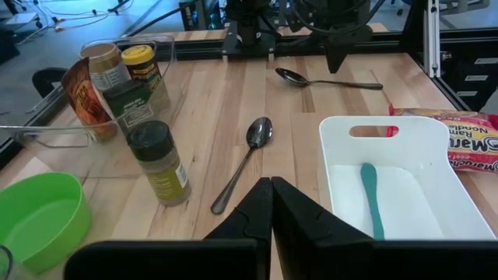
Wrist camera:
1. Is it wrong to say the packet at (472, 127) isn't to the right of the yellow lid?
Yes.
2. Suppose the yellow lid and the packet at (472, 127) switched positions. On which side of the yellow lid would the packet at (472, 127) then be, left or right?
Left.
